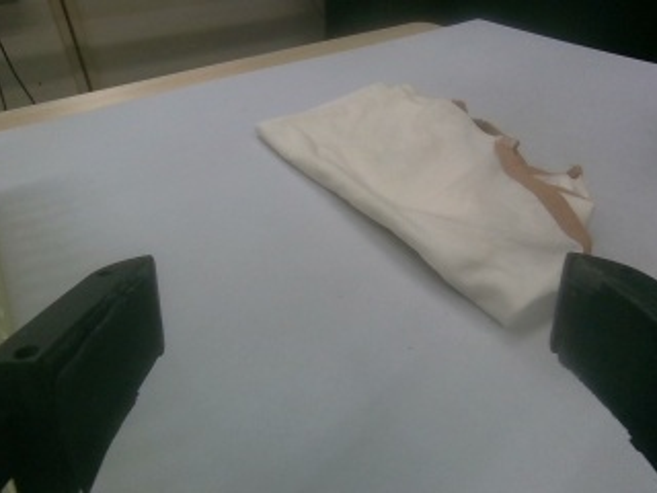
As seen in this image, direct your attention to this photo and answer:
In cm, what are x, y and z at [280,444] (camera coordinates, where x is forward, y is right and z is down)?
(16.1, -1.8, 7.2)

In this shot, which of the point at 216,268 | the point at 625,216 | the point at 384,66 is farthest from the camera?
the point at 384,66

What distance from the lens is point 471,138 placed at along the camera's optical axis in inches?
12.73

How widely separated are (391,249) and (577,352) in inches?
6.29

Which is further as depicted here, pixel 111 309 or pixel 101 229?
pixel 101 229

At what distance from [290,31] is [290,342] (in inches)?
67.58

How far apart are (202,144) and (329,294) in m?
0.179

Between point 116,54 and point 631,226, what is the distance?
4.805 ft

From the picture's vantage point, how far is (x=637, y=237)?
0.260m

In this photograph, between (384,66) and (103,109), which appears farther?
(384,66)

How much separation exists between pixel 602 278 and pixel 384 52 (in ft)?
1.562

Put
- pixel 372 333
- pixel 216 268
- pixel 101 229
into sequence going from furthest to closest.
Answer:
pixel 101 229, pixel 216 268, pixel 372 333

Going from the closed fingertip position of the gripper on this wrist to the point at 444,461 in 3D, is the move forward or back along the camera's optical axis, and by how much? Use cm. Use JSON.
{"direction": "forward", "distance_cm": 4.5}

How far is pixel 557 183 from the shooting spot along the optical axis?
0.887 feet

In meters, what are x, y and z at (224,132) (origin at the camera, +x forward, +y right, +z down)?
(0.348, -0.082, -0.090)

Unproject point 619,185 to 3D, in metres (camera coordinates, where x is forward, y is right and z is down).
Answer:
(0.302, 0.193, -0.040)

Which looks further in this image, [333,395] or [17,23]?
[17,23]

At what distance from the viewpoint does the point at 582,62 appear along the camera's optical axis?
490 millimetres

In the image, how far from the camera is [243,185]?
290 mm

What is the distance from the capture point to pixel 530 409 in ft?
0.574

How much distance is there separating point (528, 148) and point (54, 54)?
134.9 cm

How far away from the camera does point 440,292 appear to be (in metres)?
0.222

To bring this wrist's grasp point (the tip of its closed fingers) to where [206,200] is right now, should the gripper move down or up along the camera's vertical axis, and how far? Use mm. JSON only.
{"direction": "up", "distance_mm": 36}

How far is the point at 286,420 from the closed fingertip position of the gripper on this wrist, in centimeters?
8.3

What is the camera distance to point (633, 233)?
26.3cm

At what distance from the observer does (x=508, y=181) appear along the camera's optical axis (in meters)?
0.268

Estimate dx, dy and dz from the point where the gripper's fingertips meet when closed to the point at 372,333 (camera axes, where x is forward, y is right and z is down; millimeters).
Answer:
(88, 14, 32)
